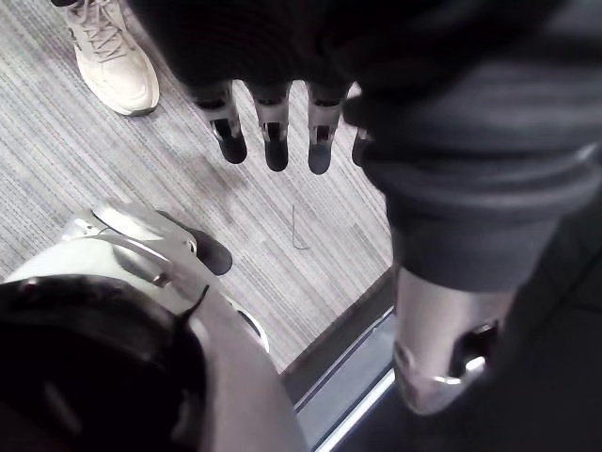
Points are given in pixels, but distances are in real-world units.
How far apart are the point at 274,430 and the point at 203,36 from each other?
6.26 inches

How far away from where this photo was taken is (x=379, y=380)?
573 mm

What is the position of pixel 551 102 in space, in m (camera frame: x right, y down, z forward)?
(0.042, -0.023, 0.049)

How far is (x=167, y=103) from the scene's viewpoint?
55.5 cm

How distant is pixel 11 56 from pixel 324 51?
0.699 meters

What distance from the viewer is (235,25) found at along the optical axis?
0.230ft

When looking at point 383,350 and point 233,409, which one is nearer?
point 233,409

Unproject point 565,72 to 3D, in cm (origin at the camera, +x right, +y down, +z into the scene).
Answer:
(4.2, -2.6, 4.6)

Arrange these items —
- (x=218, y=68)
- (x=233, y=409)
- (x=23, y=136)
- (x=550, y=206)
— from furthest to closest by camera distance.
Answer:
(x=23, y=136) → (x=233, y=409) → (x=218, y=68) → (x=550, y=206)

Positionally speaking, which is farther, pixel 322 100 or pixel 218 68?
pixel 322 100

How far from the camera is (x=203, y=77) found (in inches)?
3.68

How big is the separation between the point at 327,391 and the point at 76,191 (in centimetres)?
58.6

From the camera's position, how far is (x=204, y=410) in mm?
111

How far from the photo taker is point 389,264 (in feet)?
2.399

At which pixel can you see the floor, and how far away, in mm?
(95, 189), 522 mm

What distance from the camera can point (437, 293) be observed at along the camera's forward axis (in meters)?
0.080

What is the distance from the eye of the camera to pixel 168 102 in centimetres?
55.5

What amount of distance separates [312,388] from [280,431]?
1.420 feet
